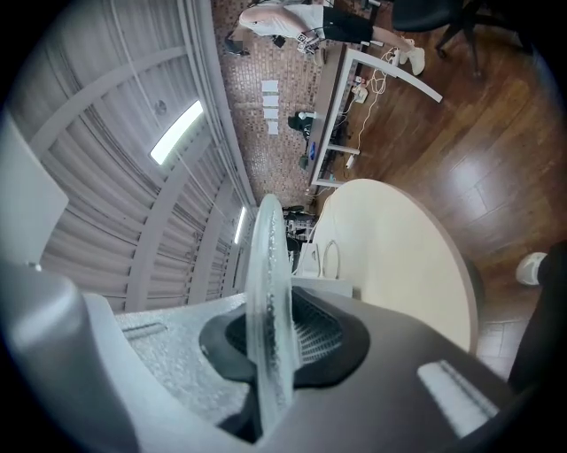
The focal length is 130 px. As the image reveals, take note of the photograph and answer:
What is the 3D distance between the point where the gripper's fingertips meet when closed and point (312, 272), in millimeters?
541

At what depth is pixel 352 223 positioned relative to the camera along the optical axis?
1.147 ft

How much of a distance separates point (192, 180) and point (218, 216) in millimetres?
1043

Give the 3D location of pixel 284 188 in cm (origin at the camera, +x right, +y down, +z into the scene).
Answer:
(-8.4, -112.3, 422.1)

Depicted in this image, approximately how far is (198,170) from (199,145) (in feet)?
1.860

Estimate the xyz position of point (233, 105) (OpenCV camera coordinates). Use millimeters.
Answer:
(-1046, -2291, 1985)

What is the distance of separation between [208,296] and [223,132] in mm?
4179

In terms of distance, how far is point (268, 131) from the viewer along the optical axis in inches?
98.75

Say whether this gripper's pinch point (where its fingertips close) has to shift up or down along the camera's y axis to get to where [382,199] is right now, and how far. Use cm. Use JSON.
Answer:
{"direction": "up", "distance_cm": 10.0}

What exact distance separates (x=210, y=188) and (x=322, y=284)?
3488 mm

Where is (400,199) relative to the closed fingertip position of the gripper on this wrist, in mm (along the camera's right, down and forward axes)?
(188, -92, 68)

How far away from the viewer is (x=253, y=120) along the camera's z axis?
2.296 m

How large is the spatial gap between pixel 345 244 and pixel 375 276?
17.1cm

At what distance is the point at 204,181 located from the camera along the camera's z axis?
268.0 centimetres

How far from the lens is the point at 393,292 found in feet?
0.524

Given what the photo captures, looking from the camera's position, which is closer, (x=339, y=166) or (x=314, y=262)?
(x=314, y=262)

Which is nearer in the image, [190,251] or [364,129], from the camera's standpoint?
[364,129]

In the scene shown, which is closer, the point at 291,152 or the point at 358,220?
the point at 358,220

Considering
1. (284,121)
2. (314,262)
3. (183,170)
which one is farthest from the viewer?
(284,121)

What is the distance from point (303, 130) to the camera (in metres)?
2.067

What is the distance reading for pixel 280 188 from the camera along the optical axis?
4.196m

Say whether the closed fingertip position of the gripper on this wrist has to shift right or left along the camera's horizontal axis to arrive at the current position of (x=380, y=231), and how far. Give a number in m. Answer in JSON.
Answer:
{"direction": "right", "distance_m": 0.182}

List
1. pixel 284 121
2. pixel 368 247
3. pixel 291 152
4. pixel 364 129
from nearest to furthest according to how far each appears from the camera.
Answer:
pixel 368 247 < pixel 364 129 < pixel 284 121 < pixel 291 152

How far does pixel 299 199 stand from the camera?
183.02 inches

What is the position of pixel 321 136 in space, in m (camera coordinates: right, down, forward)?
(0.236, -0.612, 0.827)

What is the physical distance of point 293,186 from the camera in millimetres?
4058

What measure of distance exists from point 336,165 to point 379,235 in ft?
8.855
